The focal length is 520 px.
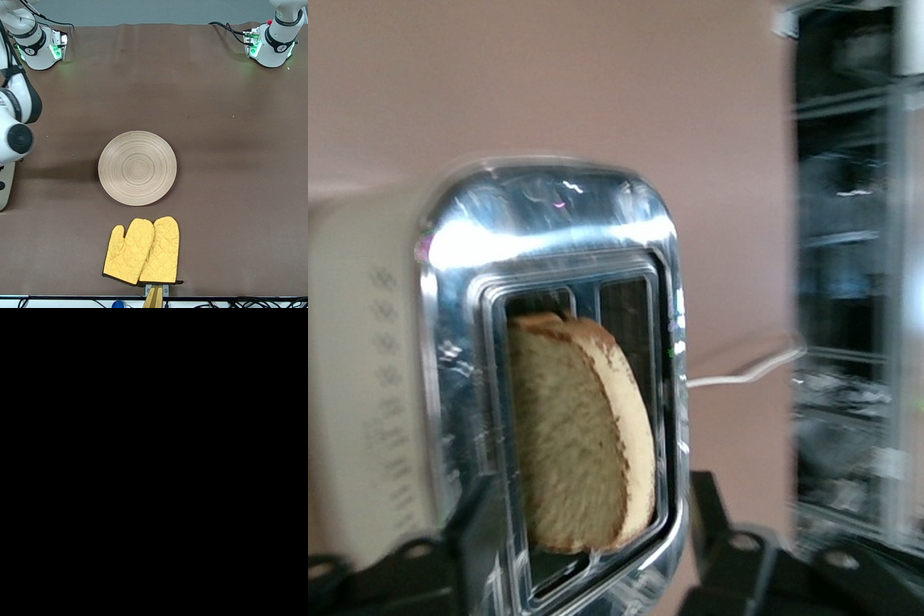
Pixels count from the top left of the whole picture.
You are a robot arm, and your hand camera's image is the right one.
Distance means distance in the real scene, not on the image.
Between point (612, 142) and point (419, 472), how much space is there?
1.230ft

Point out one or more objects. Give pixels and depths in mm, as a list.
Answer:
- toaster (348, 386): 257 mm

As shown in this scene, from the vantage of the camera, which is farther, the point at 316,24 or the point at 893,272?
the point at 893,272

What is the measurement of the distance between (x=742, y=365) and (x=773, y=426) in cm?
13.9

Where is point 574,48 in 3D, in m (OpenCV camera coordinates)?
(-0.037, -0.231, 0.455)

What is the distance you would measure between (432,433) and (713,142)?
517 mm

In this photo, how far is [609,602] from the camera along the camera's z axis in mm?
262

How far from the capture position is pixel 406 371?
0.654ft

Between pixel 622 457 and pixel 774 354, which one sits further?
pixel 774 354

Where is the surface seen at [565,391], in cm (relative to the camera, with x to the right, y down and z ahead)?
(-2.1, 3.5, 21.6)

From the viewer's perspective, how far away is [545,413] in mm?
224

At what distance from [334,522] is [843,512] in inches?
60.82

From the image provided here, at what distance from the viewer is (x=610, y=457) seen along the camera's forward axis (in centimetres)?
20.6

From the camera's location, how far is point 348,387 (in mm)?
257

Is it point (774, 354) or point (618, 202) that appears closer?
point (618, 202)

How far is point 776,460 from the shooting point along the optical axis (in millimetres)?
774

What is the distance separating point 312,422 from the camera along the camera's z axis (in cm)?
32.4

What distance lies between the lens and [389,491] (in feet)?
0.765
